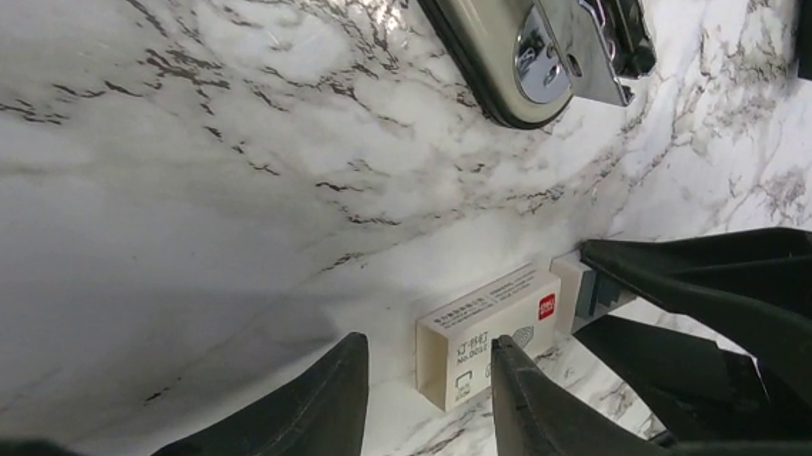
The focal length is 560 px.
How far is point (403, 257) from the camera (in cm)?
16.0
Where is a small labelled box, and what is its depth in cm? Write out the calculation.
Pixel: (517, 305)
Endpoints: (416, 373), (558, 302)
Apparent size = sqrt((558 - 416)**2 + (373 - 302)**2) = 159 px
Real size ~ 5.7 cm
Depth = focal length * real size / apparent size = 560 * 5.7 / 159 = 20.1 cm
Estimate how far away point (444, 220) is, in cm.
16.6
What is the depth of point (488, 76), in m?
0.14
